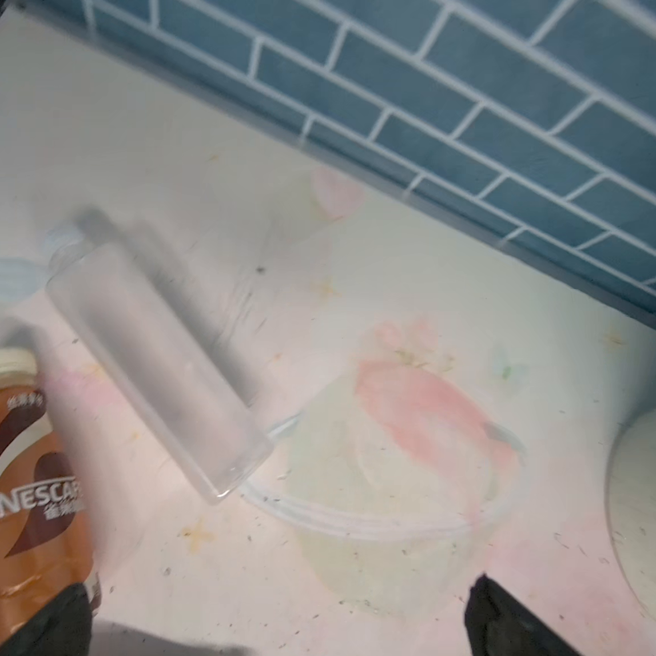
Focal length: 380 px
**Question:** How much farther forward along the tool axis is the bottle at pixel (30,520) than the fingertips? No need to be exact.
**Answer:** 4 in

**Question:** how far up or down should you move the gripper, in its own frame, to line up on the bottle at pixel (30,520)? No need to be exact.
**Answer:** down by 3 in

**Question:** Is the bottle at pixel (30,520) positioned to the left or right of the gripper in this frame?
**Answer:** left

